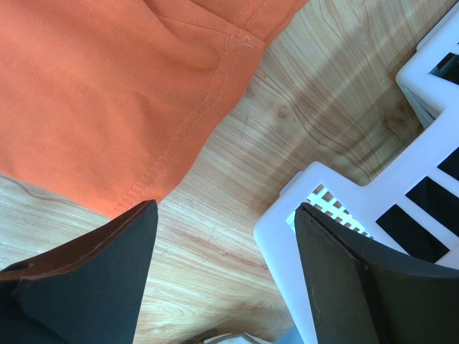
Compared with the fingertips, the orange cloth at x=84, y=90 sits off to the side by 6 cm to the left.
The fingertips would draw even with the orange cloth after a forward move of 4 cm.
